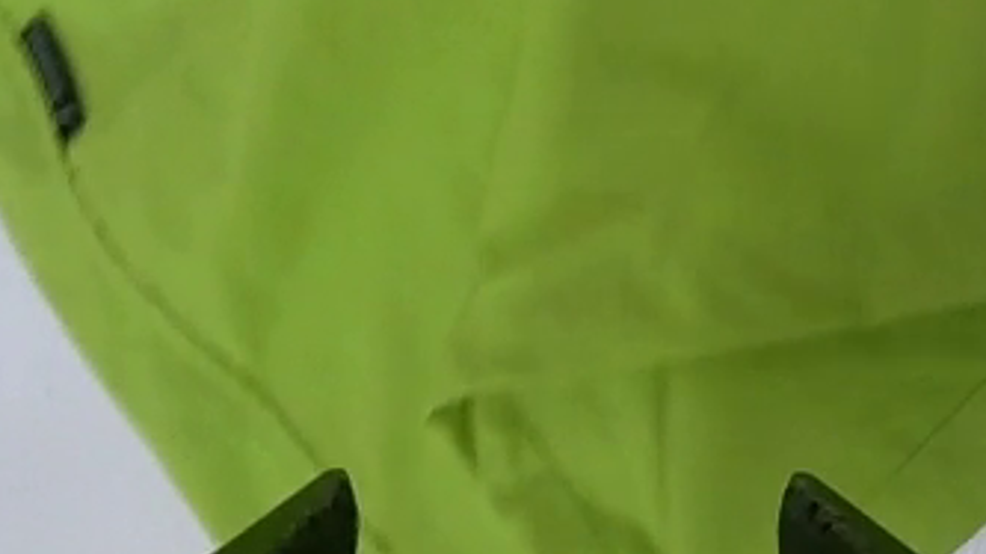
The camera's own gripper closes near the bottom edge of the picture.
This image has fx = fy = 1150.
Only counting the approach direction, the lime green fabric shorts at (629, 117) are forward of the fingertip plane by 10.7 cm.
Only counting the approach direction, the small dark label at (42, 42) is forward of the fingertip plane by 19.2 cm.
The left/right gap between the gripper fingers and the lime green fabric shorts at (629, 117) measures 1.3 cm right.
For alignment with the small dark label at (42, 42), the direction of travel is left.
